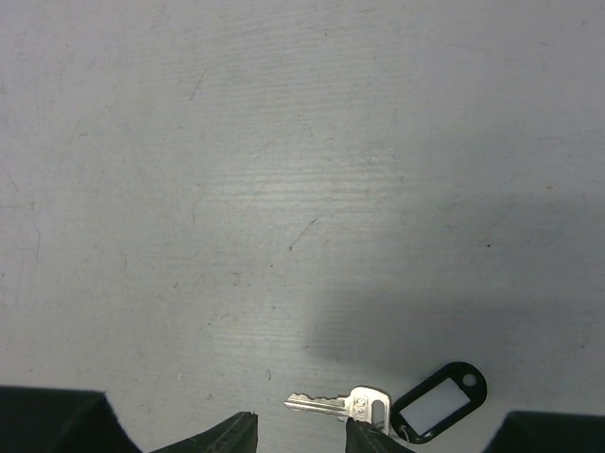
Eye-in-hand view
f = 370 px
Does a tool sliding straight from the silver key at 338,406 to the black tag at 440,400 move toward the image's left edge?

no

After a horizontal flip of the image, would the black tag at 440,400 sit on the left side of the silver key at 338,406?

yes

